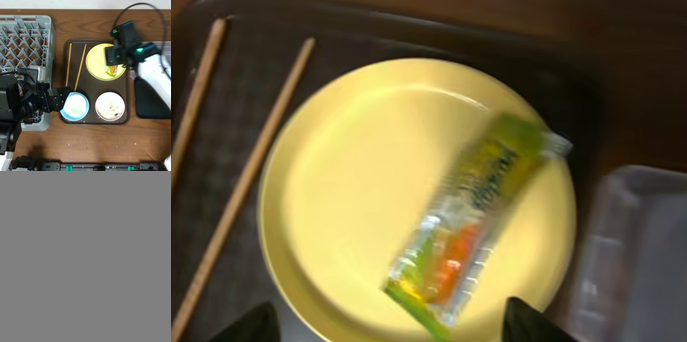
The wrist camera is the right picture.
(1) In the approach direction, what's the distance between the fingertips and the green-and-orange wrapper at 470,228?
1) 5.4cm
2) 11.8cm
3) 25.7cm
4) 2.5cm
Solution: 2) 11.8cm
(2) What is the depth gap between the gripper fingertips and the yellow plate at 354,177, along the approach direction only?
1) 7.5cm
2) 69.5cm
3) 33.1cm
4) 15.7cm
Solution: 4) 15.7cm
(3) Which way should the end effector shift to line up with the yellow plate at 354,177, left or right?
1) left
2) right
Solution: 1) left
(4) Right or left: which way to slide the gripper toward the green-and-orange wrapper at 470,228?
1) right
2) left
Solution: 1) right
